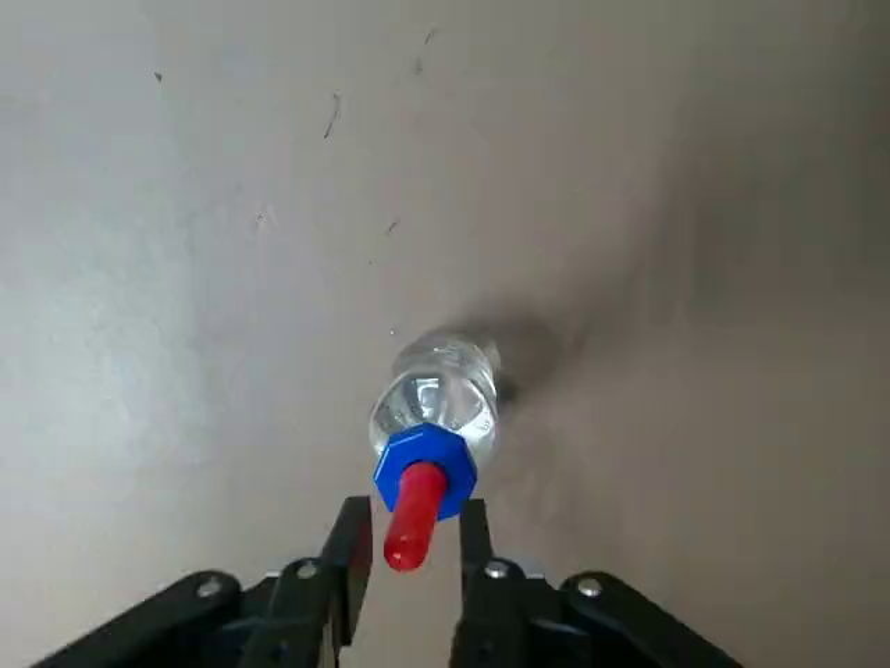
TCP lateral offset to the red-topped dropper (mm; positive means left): -1
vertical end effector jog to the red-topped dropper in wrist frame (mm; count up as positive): +4
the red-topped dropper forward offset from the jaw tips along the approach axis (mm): 25
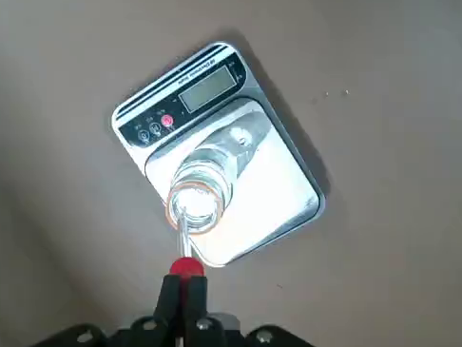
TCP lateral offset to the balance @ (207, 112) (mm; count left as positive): -8
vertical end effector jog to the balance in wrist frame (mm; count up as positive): +81
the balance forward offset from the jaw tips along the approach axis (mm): 219
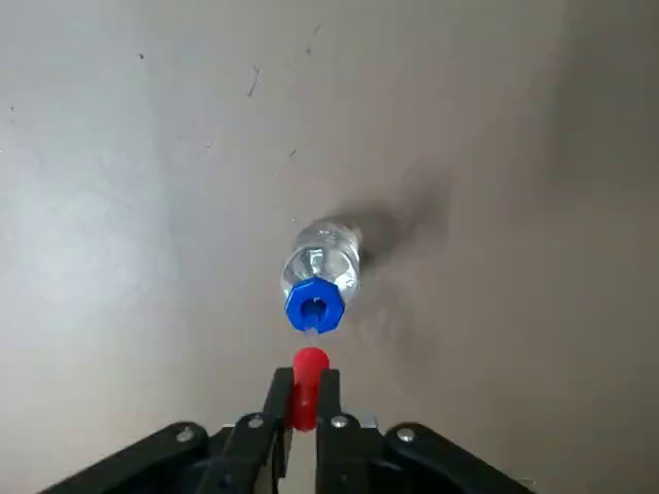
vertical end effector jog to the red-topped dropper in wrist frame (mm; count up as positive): +9
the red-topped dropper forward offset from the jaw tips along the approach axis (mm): 7
